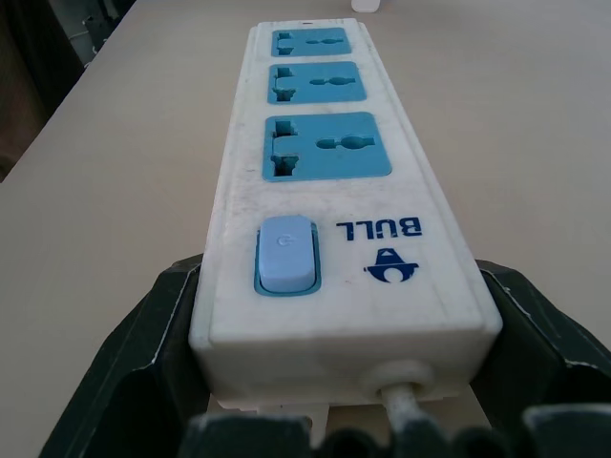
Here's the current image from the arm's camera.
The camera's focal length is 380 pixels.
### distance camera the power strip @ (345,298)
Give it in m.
Somewhere near 0.068 m.

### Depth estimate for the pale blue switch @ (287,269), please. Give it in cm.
Somewhere near 6.8 cm.

